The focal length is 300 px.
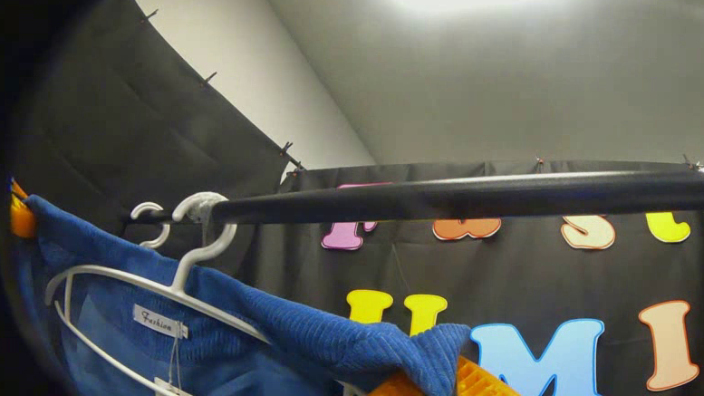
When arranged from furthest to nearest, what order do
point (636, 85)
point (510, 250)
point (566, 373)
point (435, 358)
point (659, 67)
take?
point (636, 85), point (659, 67), point (510, 250), point (566, 373), point (435, 358)

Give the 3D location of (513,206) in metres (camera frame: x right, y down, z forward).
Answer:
(0.059, 0.003, 0.095)

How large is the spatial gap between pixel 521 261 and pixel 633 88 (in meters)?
1.972

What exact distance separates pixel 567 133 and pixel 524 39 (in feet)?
3.417

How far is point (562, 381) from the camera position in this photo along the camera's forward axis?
399mm

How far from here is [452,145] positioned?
249.9cm

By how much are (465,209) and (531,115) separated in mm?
2364

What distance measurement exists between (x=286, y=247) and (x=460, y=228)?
2.158 feet

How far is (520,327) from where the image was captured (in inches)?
21.89

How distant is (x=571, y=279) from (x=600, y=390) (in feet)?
1.164

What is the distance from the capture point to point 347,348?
0.388 feet

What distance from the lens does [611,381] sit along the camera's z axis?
0.322m

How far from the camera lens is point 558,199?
3.34 inches

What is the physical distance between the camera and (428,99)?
7.030 feet

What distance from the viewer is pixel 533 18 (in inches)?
48.17

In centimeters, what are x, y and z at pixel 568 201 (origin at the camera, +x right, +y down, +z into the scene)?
(7.6, 0.0, 8.3)

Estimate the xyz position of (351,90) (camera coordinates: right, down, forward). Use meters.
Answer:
(-0.060, -1.011, 2.293)

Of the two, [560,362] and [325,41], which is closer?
[560,362]

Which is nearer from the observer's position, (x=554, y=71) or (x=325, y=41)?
(x=554, y=71)

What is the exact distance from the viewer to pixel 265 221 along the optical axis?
0.171m

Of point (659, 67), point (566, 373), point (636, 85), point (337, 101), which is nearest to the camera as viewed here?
point (566, 373)

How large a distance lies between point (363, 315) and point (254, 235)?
620mm

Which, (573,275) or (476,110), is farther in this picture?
(476,110)
